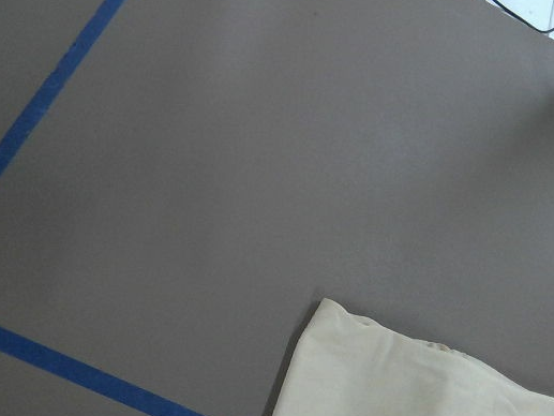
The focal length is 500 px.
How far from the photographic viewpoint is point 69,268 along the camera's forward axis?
0.257 m

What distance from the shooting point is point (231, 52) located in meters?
0.332

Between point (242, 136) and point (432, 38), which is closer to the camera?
point (242, 136)

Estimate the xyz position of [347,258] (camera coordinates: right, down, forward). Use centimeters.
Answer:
(4.5, 3.2, 31.8)

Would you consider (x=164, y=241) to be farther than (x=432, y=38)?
No

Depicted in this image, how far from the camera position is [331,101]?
0.349m

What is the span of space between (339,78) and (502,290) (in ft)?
0.617

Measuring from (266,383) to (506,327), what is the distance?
0.587 ft

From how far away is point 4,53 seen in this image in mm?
278

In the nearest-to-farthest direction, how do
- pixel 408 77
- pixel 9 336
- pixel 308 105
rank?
pixel 9 336
pixel 308 105
pixel 408 77

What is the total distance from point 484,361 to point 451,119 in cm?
17.7

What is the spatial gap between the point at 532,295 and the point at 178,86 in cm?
28.6

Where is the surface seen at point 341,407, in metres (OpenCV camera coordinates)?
(0.037, 0.115, 0.287)

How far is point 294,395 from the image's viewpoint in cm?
28.0

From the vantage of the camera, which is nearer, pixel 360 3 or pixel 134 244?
pixel 134 244

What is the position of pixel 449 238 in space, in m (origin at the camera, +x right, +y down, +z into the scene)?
(0.120, 0.021, 0.350)

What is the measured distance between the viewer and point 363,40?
1.235 feet

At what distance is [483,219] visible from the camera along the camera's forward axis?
1.202ft

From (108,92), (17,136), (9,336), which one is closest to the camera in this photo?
(9,336)

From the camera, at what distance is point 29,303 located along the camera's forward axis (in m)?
0.246

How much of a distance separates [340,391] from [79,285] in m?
0.158

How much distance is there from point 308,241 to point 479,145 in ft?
0.558

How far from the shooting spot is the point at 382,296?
0.319m
